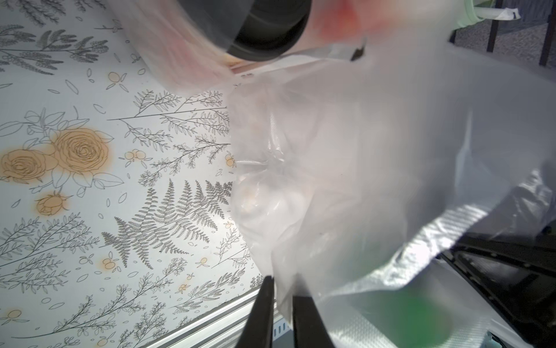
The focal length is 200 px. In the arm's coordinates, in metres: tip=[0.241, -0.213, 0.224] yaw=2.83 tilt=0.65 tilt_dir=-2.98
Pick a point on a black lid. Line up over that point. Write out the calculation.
Black lid: pixel (273, 27)
Spot straight below the gripper: (194, 188)
Error right in the image ≈ 0.011 m
Error up in the image ≈ 0.116 m
Image right, in the arm's axes = (cos(yaw), sin(yaw)) = (cos(2.83), sin(2.83)) = (-0.952, 0.307)
Image up, in the arm's axes = (-sin(yaw), cos(yaw)) = (-0.307, -0.952)
Move = error right × image right + error up × image up = 0.011 × (-0.952, 0.307) + 0.116 × (-0.307, -0.952) = (-0.046, -0.107) m
Goal = tip + move = (0.241, -0.213) + (-0.046, -0.107) = (0.195, -0.320) m
Distance to move = √((-0.046)² + (-0.107)²) = 0.116 m
Lined up before moving (within 0.02 m)? 0.116 ≥ 0.02, so no
